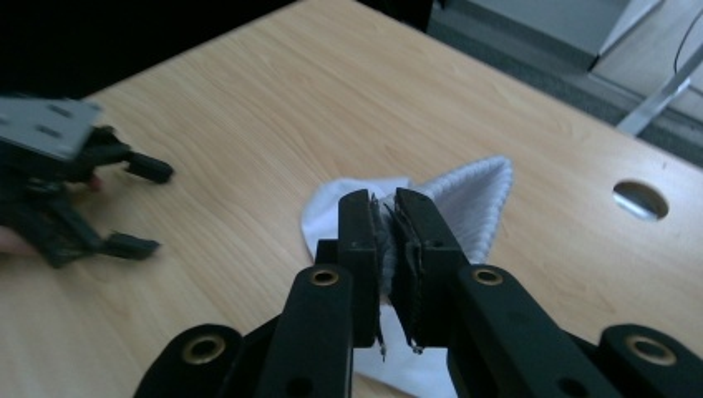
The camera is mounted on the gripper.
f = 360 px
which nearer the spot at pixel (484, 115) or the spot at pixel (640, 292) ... spot at pixel (640, 292)
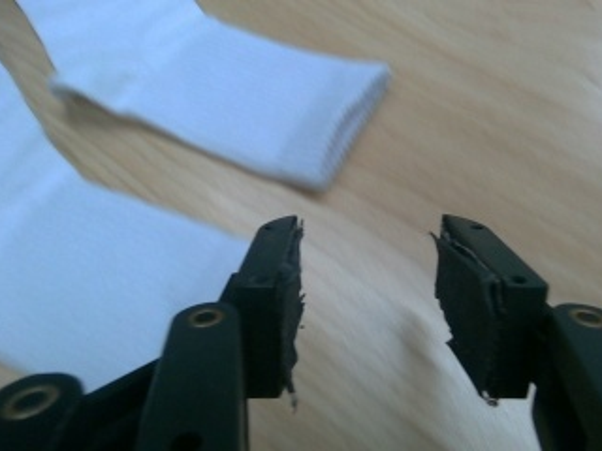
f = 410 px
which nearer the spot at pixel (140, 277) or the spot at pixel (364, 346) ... spot at pixel (364, 346)
